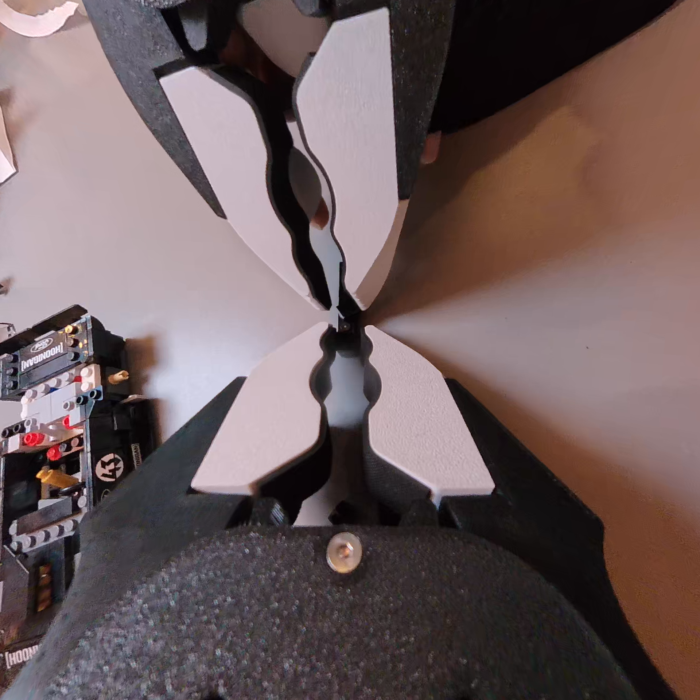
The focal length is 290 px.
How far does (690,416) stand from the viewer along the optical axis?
111 mm

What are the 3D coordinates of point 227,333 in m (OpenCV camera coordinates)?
(-0.071, -0.010, 0.169)

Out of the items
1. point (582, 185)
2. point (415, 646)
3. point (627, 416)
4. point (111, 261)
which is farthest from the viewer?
point (111, 261)

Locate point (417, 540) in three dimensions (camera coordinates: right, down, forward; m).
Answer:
(0.012, 0.033, 0.051)

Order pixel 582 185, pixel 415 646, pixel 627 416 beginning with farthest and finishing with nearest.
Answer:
1. pixel 582 185
2. pixel 627 416
3. pixel 415 646

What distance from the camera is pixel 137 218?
0.211 metres

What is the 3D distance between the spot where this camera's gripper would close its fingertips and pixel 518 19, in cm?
18.2

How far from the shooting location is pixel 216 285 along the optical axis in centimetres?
18.0

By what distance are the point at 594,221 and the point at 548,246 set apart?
0.023m

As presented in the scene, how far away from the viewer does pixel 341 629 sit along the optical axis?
41 millimetres

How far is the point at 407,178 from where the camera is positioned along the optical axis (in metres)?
0.087

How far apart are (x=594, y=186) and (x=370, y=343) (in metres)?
0.136

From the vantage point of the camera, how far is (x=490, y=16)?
154 mm

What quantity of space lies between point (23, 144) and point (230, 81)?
35.1cm

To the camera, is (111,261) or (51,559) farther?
(111,261)

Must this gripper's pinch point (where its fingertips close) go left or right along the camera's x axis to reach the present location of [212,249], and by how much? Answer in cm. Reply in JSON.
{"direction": "left", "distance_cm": 8.7}

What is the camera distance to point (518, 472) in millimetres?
67

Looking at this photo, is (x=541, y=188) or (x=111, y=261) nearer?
(x=541, y=188)

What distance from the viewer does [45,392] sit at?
157 millimetres

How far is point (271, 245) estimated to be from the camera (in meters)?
0.114

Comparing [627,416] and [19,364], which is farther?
[19,364]

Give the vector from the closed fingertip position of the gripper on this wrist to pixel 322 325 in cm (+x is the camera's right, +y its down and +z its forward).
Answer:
(-1.0, -0.1, -2.2)

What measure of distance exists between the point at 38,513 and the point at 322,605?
0.172 m

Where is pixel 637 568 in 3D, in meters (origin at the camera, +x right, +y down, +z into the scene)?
(0.102, 0.077, 0.104)

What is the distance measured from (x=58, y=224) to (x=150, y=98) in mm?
223

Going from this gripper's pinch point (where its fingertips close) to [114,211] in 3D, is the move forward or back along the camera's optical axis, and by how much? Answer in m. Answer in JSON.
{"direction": "forward", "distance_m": 0.076}

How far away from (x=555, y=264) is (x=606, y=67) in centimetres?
11.7
